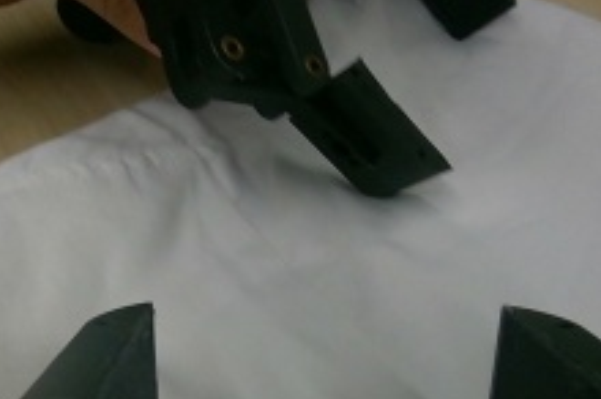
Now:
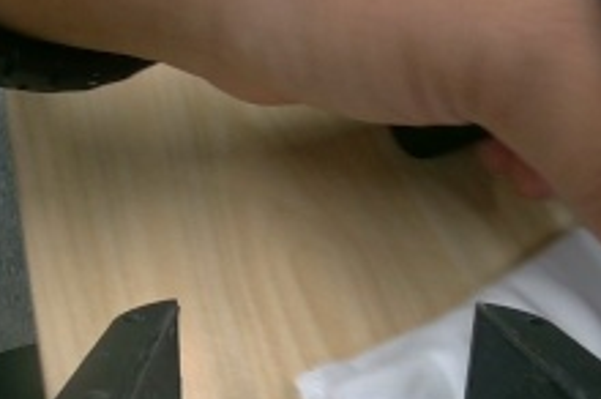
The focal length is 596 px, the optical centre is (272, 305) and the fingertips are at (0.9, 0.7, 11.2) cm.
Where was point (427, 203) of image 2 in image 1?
[101, 78]
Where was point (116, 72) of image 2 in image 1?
out of view
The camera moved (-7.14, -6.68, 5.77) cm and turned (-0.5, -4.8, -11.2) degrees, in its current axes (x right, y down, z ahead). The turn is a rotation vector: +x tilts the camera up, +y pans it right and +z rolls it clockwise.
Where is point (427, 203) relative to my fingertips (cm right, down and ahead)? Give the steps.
Same point in image 1: (101, 78)
Lens distortion: small
With the camera's turn undone = (101, 78) rotated by (0.5, 4.8, 11.2) degrees = (200, 52)
Disparity in x = 200 - 427 = -227 px
Pixels from centre = 200 - 272 = -72 px
Depth = (focal length × move right - pixels from centre × move ahead) / disparity = (596 × (-7.14) - (-72) × 5.77) / (-227) = (-4255.44 - (-415.44)) / (-227) = -3840 / (-227) = 16.9 cm
Right of the camera = (x - centre x) × depth / focal length = (427 - 272) × 16.9 / 596 = 4.4 cm
Down from the camera = (y - centre y) × depth / focal length = (203 - 305) × 16.9 / 596 = -2.9 cm
From the fingertips = (right, down, depth) - fingertips = (4.4, -2.9, 16.9) - (0.9, 0.7, 11.2) = (3.5, -3.6, 5.7) cm
If I closed now, would that point be between the fingertips? no
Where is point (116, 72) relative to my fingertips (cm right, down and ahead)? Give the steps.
Same point in image 1: out of view, so can't triangulate
Depth by eye ≈ 15.1 cm
Right of the camera = (x - centre x) × depth / focal length = (116 - 272) × 15.1 / 596 = -4.0 cm
Down from the camera = (y - centre y) × depth / focal length = (72 - 305) × 15.1 / 596 = -5.9 cm
From the fingertips = (right, down, depth) - fingertips = (-4.0, -5.9, 15.1) - (0.9, 0.7, 11.2) = (-4.9, -6.6, 3.9) cm
If I closed now, would that point be between the fingertips? no
